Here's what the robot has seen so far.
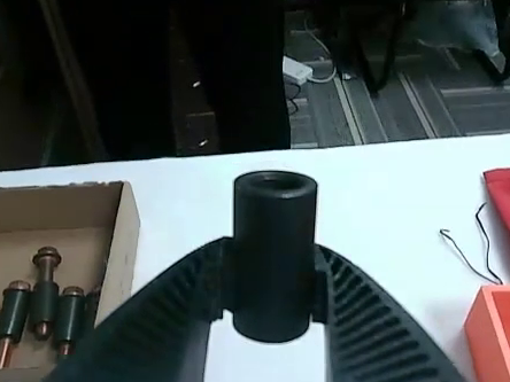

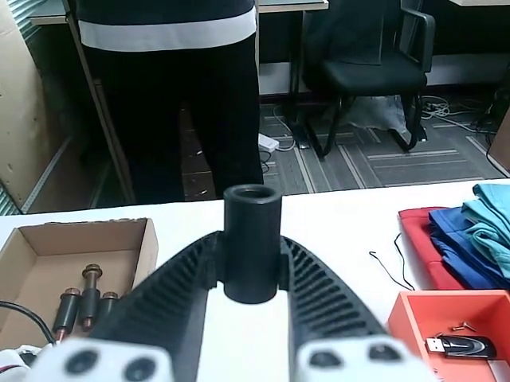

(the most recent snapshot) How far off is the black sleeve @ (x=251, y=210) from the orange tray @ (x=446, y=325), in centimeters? 31.6
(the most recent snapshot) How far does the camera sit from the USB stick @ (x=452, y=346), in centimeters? 32.9
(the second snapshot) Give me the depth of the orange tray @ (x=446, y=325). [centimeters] 35.3
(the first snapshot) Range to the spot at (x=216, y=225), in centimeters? 44.8
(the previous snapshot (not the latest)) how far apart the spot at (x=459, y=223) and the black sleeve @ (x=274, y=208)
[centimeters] 34.9
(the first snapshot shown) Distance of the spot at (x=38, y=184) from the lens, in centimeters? 49.7
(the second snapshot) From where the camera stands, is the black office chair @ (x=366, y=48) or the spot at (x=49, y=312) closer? spot at (x=49, y=312)
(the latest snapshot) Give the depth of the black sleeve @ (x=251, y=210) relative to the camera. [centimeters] 12.9
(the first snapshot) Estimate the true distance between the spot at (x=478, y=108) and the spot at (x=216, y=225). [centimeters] 133.0
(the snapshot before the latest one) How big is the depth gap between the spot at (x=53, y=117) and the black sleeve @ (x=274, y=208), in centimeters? 163.4
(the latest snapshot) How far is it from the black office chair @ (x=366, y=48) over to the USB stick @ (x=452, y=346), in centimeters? 153.5
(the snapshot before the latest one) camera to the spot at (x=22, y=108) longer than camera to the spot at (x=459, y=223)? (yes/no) yes
